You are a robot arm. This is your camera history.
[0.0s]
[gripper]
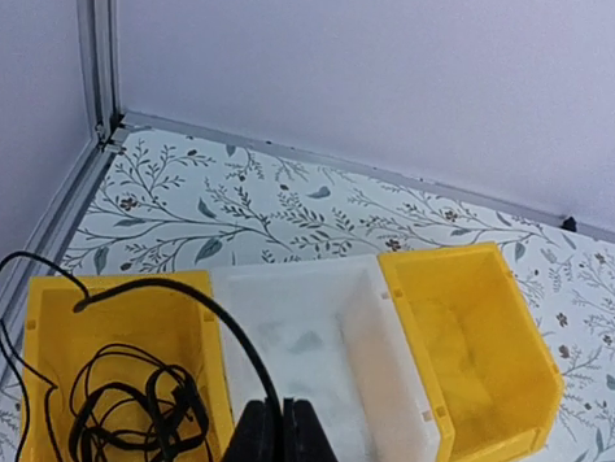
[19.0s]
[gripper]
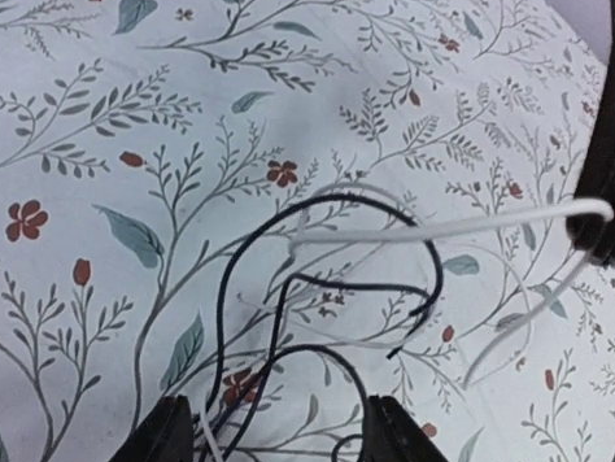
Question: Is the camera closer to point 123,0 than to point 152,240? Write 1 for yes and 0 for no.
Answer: 0

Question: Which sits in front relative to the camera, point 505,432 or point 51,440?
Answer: point 51,440

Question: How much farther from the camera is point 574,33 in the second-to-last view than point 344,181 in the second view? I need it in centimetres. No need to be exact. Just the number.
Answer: 16

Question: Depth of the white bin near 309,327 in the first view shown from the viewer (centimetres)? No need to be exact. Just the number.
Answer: 36

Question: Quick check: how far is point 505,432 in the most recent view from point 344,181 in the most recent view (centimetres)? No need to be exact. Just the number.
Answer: 14

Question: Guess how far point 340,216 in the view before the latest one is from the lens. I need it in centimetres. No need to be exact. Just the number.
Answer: 44

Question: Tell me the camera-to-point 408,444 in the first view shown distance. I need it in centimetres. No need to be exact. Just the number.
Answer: 26

